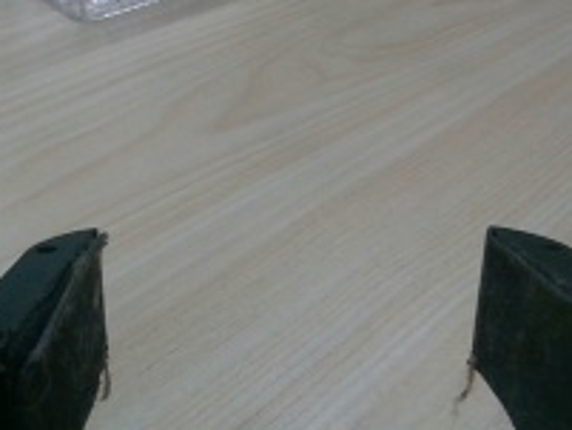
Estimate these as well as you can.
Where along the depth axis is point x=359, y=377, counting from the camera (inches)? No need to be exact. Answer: 6
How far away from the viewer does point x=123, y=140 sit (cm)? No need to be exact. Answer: 21
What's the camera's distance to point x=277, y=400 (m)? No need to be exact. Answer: 0.14
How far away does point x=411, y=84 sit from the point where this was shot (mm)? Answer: 254
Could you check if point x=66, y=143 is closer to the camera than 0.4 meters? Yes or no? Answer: Yes
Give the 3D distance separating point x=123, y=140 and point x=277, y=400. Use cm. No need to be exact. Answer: 11
